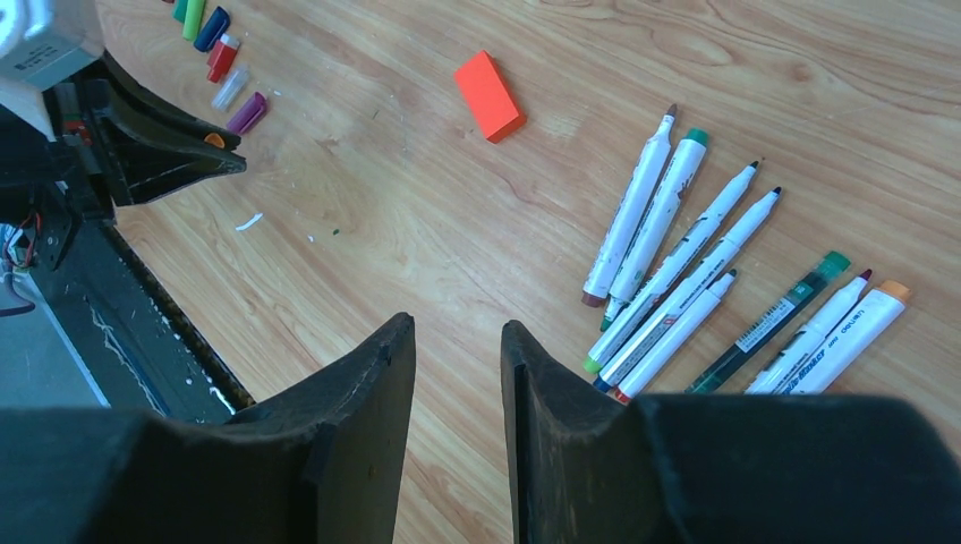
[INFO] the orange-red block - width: 25 millimetres
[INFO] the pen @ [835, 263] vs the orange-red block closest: the pen
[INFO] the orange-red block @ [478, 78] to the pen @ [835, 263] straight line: 208 millimetres
